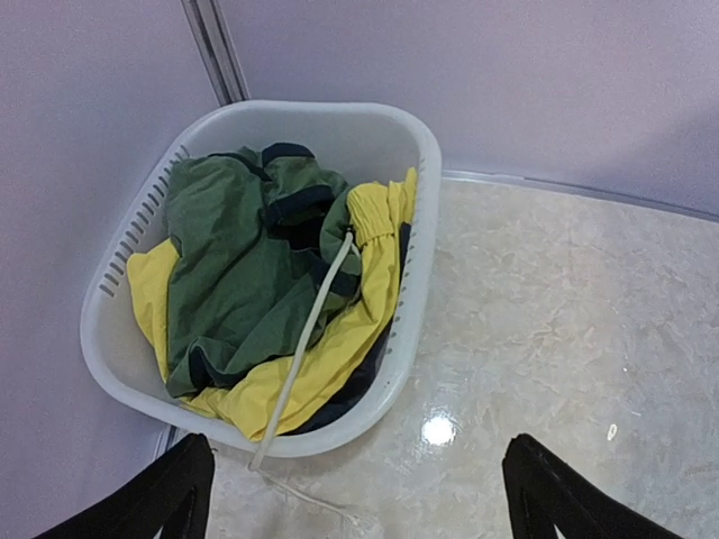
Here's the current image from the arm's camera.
You're looking through the wrist camera. How would you move to aim straight at the white slotted plastic basket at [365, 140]? Use m.
right 0.008; up 0.040

How far does the TCP still need to travel forward to reach the level of the white slotted plastic basket? Use m. Number only.
0.357

